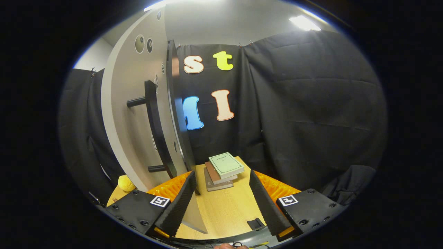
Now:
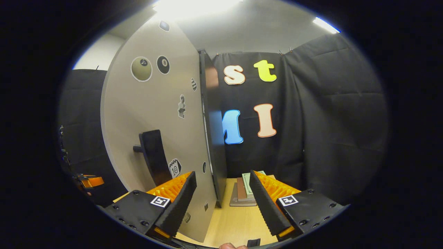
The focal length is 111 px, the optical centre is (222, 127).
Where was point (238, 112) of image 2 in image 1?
[197, 98]
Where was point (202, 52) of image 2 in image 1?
[171, 42]
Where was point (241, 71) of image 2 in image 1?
[200, 61]
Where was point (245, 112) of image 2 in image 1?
[204, 98]
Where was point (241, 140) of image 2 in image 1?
[201, 125]
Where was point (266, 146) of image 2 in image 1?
[226, 129]
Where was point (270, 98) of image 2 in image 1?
[226, 85]
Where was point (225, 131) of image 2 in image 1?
[185, 117]
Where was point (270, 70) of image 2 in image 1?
[228, 60]
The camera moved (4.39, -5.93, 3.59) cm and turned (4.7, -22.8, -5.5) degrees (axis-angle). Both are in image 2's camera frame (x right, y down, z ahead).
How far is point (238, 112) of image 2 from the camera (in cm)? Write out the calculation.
In image 1: (197, 98)
Lens distortion: too large to triangulate
Estimated depth ≈ 89.4 cm
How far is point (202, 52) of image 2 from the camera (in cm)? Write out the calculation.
In image 1: (171, 42)
Lens distortion: too large to triangulate
Estimated depth ≈ 37.0 cm
